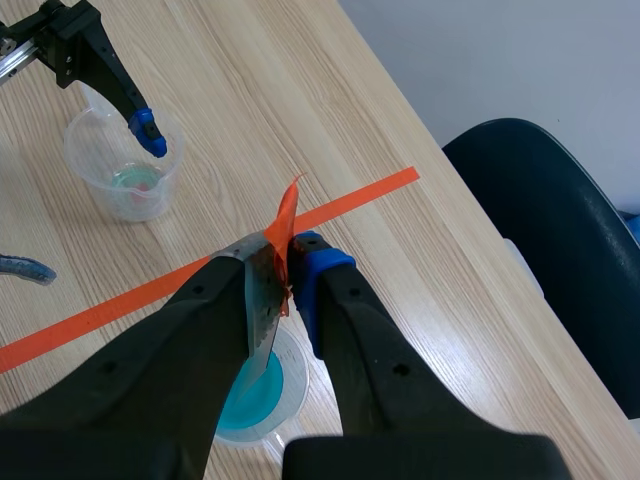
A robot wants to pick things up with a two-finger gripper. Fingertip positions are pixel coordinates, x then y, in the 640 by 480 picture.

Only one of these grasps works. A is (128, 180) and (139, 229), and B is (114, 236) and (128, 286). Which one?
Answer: A

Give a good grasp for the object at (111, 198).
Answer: [[87, 208], [185, 185]]

